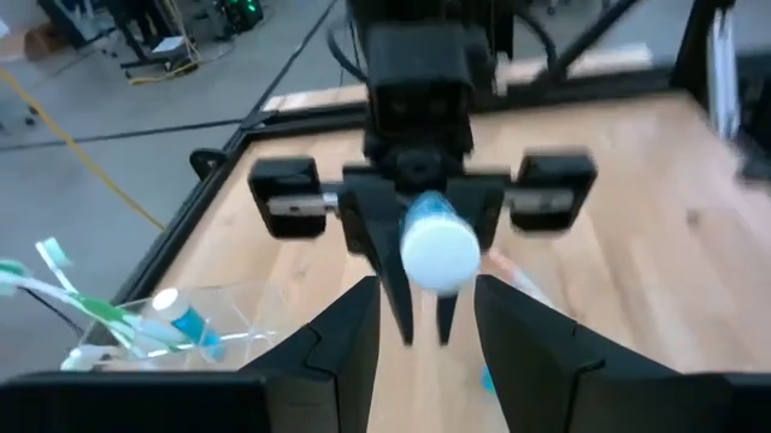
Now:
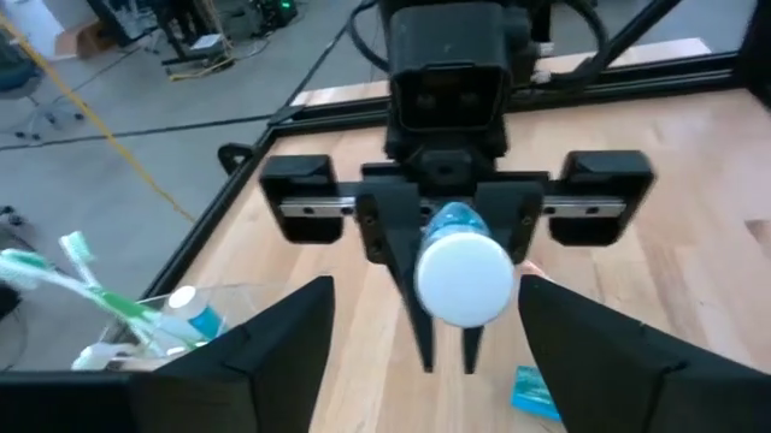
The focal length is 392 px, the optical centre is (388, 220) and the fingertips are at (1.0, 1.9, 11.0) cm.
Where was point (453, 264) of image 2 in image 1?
[433, 246]
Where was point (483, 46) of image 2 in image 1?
[448, 62]
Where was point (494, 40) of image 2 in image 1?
[457, 57]
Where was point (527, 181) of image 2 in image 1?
[490, 177]
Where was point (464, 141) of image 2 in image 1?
[434, 143]
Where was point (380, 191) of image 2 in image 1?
[360, 189]
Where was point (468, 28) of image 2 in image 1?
[435, 47]
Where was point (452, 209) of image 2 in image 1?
[427, 201]
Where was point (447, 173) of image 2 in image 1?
[421, 171]
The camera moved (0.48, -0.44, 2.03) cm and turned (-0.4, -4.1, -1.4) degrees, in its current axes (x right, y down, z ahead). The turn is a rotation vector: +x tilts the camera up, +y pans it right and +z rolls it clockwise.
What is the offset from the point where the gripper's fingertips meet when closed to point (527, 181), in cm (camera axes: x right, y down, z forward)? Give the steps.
Same point in image 1: (490, 177)
Lens distortion: small
With the camera's turn undone = (490, 177) rotated by (0.4, 4.1, 1.4) degrees = (522, 176)
Shift in x = 522 - 527 = -5 px, too small to triangulate
Estimated depth ≈ 18.9 cm
Right of the camera = (x - centre x) · depth / focal length = (527 - 388) · 18.9 / 392 = 6.7 cm
Down from the camera = (y - centre y) · depth / focal length = (181 - 220) · 18.9 / 392 = -1.9 cm
Offset = (right, down, depth) - fingertips = (6.7, -1.9, 18.9) - (1.0, 1.9, 11.0) = (5.7, -3.8, 7.9) cm
Between the fingers? no
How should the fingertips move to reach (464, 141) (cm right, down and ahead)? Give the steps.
Same point in image 1: (434, 143)
Lens distortion: small
With the camera's turn undone = (434, 143) rotated by (0.4, 4.1, 1.4) degrees = (465, 141)
Shift in x = 465 - 464 = 1 px, too small to triangulate
Estimated depth ≈ 19.2 cm
Right of the camera = (x - centre x) · depth / focal length = (464 - 388) · 19.2 / 392 = 3.7 cm
Down from the camera = (y - centre y) · depth / focal length = (141 - 220) · 19.2 / 392 = -3.9 cm
Offset = (right, down, depth) - fingertips = (3.7, -3.9, 19.2) - (1.0, 1.9, 11.0) = (2.7, -5.8, 8.2) cm
Between the fingers? no
